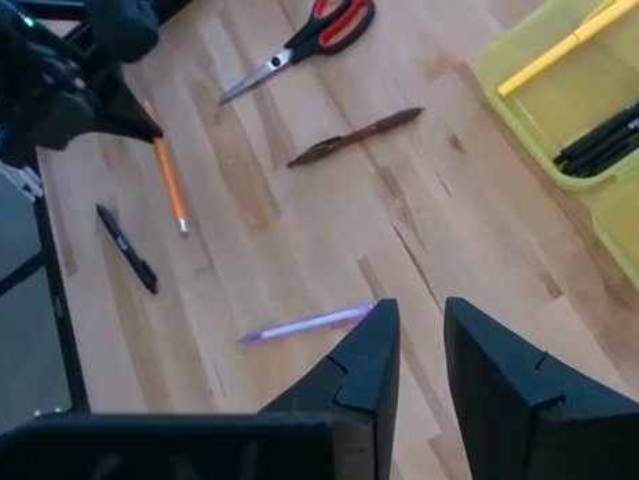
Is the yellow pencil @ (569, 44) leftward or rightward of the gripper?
Right.
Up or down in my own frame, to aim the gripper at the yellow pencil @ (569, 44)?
Up.
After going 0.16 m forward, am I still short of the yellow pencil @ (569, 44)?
Yes.
